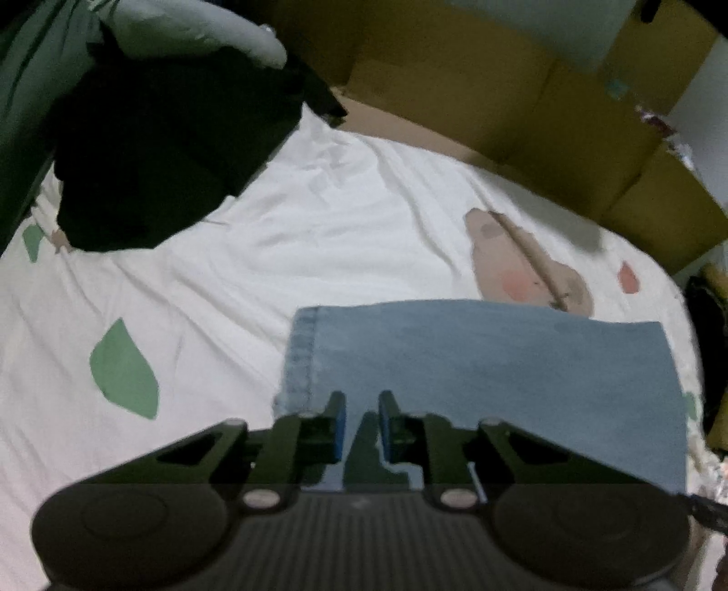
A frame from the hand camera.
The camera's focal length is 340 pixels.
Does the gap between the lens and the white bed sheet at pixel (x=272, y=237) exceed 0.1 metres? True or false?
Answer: true
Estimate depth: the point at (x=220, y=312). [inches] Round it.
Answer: Maybe 10 inches.
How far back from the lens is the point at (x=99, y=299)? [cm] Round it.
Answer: Depth: 22 centimetres.
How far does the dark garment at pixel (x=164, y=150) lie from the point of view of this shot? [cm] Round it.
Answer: Close to 25 centimetres.
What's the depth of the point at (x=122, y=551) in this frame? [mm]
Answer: Looks like 35 millimetres.
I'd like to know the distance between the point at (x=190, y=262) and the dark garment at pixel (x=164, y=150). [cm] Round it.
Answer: Around 12 centimetres, point to point.
